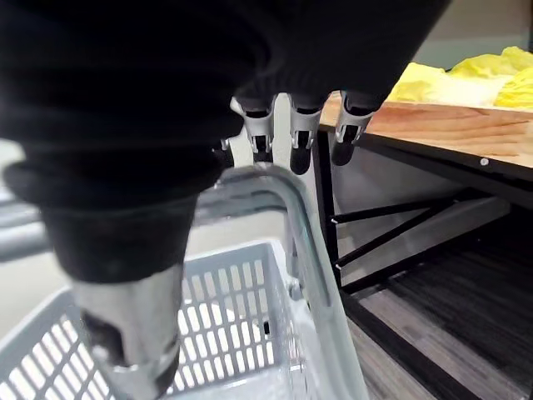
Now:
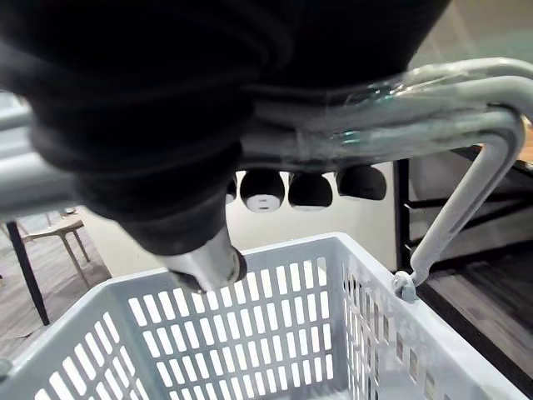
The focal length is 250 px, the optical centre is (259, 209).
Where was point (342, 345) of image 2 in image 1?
out of view
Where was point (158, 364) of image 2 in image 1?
out of view
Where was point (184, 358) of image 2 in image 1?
out of view
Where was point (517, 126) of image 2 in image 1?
moved
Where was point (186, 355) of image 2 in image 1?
out of view
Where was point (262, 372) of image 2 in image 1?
out of view
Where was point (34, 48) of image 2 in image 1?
on the gripper
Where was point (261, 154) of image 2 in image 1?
moved
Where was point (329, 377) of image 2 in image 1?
out of view
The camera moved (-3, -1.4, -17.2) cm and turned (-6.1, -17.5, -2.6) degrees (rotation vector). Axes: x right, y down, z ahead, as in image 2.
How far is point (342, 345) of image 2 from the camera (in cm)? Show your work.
Same point in image 1: out of view, so can't triangulate
Depth by eye ≈ 28.4 cm
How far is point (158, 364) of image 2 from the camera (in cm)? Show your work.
Same point in image 1: out of view, so can't triangulate
Depth by eye ≈ 27.3 cm
